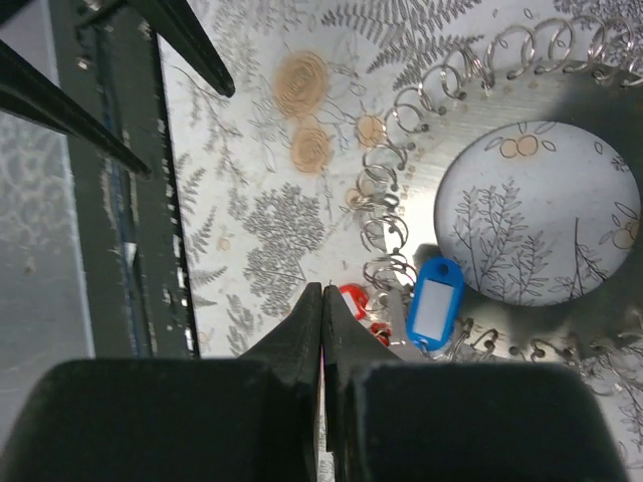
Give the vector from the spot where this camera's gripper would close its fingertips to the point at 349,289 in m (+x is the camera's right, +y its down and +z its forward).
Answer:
(0.015, 0.007, 0.079)

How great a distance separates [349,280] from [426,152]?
84mm

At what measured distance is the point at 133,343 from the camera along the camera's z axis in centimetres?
31.9

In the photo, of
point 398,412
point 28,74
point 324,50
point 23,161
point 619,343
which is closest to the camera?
point 398,412

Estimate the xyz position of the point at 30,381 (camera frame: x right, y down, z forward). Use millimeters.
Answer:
(-304, 140, 401)

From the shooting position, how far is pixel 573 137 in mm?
176

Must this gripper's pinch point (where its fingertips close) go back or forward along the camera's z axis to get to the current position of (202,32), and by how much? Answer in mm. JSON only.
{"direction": "back", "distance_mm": 21}

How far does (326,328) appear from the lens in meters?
0.100

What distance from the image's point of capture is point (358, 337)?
9.3 centimetres

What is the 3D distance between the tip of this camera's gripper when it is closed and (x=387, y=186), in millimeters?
92

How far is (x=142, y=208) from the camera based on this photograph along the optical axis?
0.311m

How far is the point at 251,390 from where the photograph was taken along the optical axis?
0.110 ft

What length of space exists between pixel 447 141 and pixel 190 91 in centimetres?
18.8

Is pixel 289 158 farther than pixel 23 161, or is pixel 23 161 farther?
pixel 23 161

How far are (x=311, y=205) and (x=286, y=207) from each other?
1.8 cm

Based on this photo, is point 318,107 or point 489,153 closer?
point 489,153

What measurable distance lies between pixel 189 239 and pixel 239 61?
129 millimetres

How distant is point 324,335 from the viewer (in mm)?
96

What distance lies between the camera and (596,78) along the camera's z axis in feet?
0.560

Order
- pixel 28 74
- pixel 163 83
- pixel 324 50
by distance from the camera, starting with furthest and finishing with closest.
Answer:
1. pixel 163 83
2. pixel 324 50
3. pixel 28 74

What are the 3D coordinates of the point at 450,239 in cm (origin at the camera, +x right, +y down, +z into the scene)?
(6.5, -0.3, 20.3)

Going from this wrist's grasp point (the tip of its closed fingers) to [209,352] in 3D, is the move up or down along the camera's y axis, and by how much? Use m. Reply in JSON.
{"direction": "down", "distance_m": 0.060}

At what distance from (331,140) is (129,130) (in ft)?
0.601

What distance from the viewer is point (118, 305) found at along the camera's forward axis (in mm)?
326

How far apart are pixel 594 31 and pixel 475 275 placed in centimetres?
12.0

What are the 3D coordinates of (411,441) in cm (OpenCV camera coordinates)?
(0.7, 1.5, 3.0)

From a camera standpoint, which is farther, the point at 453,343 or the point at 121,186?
the point at 121,186
